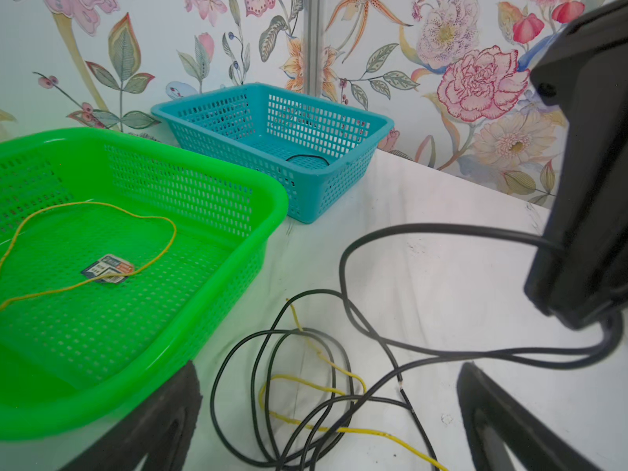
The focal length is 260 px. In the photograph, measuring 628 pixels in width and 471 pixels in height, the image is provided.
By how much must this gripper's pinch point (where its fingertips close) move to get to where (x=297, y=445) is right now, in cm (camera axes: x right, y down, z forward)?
(-1.8, 10.5, 11.5)

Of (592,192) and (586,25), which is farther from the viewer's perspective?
(586,25)

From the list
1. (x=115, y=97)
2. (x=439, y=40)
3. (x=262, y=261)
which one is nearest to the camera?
(x=262, y=261)

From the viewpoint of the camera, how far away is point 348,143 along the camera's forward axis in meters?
0.528

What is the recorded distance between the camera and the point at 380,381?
246 mm

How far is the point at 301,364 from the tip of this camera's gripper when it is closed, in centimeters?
17.5

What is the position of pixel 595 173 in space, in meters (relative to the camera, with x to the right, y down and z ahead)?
(0.080, -0.017, 0.070)

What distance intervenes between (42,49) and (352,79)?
0.571 m

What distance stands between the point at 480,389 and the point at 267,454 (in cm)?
19.0

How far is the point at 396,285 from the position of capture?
0.329 meters

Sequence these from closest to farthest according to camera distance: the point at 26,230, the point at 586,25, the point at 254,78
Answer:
the point at 586,25 → the point at 26,230 → the point at 254,78

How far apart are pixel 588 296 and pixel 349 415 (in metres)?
0.206

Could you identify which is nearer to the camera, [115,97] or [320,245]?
[320,245]

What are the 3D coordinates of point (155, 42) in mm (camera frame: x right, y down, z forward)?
(-255, -292, 436)

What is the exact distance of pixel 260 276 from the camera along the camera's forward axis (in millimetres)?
331

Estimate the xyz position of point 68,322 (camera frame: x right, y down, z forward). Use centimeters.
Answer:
(-24.0, 8.0, 27.6)

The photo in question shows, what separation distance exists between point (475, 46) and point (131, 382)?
68.3 cm

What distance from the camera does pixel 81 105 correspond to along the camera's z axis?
15.64 inches

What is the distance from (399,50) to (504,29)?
0.200 m

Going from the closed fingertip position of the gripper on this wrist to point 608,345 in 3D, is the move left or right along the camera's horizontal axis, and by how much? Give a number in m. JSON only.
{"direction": "right", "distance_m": 0.077}

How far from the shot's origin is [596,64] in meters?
0.077

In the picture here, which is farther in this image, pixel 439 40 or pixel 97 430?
pixel 439 40

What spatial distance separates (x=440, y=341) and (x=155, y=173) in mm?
409

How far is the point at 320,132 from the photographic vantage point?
0.556m

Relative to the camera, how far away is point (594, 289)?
0.067 metres

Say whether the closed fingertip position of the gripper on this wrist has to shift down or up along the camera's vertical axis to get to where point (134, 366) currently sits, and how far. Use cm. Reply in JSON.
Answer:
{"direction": "down", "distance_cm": 2.1}

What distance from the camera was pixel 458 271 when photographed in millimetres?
351
